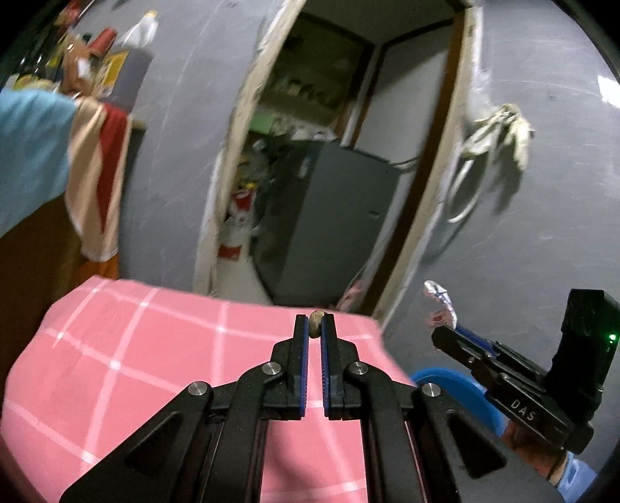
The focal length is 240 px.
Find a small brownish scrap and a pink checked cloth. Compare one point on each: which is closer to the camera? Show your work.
Small brownish scrap: at (316, 318), depth ≈ 11.6 cm
Pink checked cloth: at (155, 348), depth ≈ 19.9 cm
Depths: 11.6 < 19.9
Closer to the camera: small brownish scrap
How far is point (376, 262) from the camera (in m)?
1.184
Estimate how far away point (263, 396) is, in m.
0.068
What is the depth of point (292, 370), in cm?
7.8
